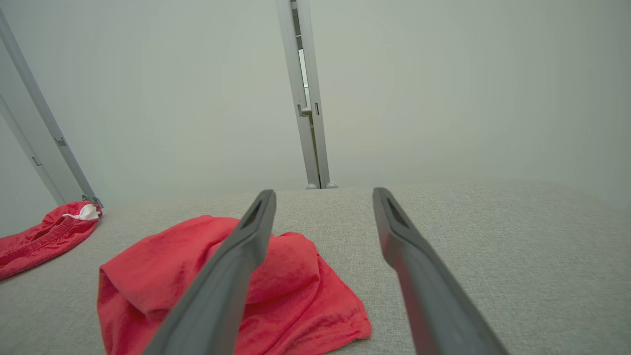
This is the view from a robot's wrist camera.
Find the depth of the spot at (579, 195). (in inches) Around 15.0 inches
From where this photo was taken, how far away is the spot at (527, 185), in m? Around 0.429 metres
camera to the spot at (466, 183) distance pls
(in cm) Around 45.8 centimetres
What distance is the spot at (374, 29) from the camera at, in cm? Around 61.0 centimetres
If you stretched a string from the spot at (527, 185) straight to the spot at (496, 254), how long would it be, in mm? Around 234 millimetres
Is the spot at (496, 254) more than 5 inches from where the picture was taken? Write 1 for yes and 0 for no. 1
